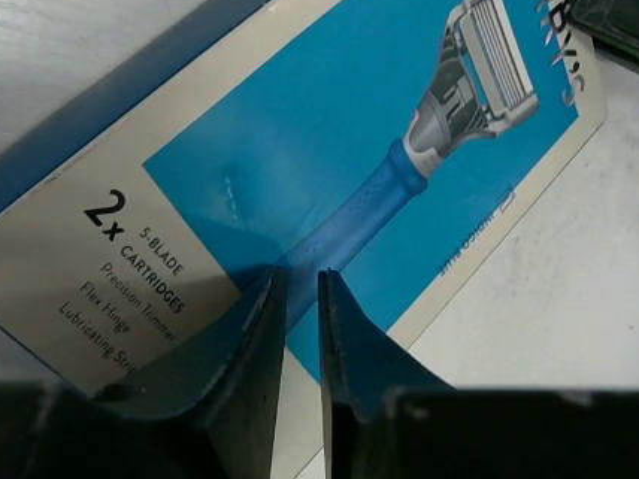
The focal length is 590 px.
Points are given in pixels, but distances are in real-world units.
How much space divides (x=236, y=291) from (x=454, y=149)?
0.253 feet

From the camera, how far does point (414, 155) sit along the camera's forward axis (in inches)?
6.37

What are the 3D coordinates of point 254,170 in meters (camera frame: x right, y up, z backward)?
(-0.015, 0.016, -0.134)

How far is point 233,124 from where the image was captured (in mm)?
128

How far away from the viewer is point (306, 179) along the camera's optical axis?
14.3 centimetres

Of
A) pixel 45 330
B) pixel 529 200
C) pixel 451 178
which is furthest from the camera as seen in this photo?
pixel 529 200

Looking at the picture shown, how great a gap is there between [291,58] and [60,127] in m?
0.053

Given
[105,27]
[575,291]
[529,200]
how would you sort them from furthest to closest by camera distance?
[575,291], [529,200], [105,27]

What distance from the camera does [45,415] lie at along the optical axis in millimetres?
33

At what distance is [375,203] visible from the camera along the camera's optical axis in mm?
158

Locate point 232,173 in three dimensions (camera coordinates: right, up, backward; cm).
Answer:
(-1.9, 1.5, -13.1)

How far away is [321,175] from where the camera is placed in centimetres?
14.5

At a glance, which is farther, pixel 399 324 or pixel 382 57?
pixel 399 324

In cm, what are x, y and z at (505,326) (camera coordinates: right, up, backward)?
(8.8, -4.1, -27.8)

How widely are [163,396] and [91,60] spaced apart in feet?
0.315

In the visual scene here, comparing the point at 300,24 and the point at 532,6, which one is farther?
the point at 532,6

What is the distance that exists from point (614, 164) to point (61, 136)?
0.277 meters

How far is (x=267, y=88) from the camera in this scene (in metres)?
0.130

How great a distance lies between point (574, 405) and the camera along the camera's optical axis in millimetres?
33

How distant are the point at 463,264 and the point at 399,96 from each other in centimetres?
6.3

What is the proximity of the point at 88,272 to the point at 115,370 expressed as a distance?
2.4cm

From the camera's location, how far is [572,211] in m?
0.289

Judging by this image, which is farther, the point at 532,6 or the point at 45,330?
the point at 532,6
